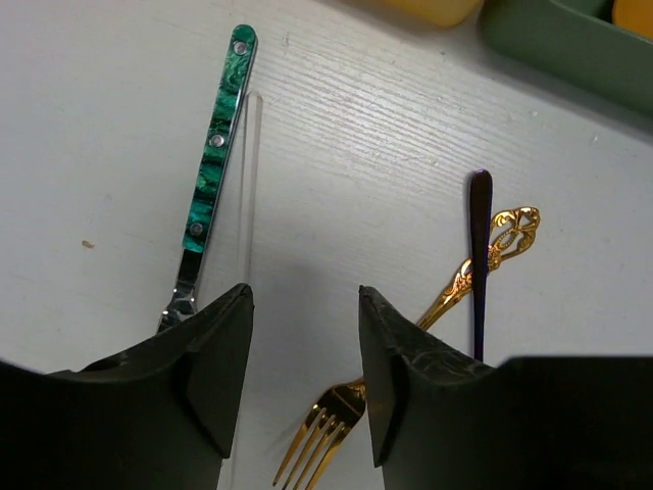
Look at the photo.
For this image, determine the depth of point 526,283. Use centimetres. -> 22.0 centimetres.
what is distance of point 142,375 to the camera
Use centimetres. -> 6.6 centimetres.
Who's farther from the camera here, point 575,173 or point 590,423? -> Point 575,173.
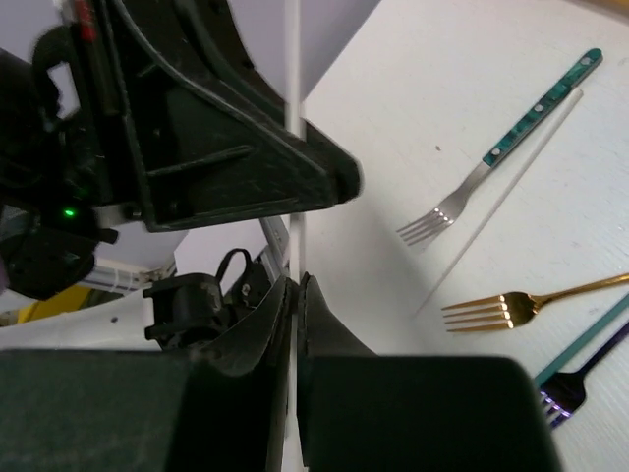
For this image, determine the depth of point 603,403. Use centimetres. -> 24.5 centimetres.
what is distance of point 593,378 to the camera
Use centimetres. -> 25.2 centimetres.
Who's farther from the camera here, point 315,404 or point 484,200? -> Point 484,200.
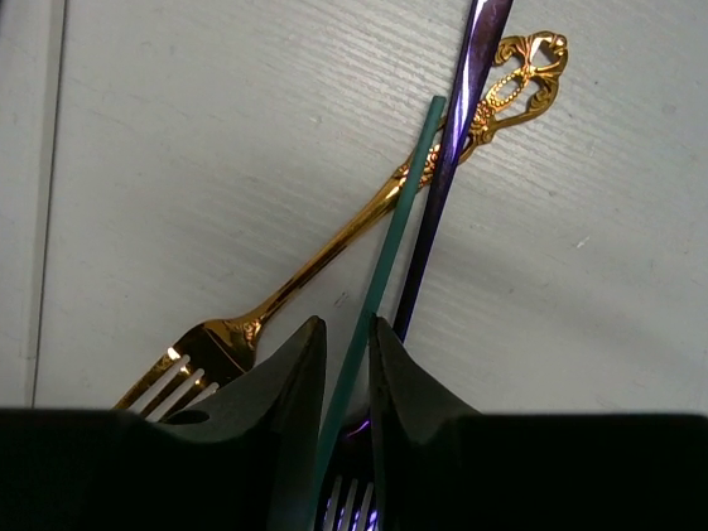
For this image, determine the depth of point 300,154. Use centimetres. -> 16.2 centimetres.
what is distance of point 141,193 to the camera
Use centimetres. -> 16.7 centimetres.
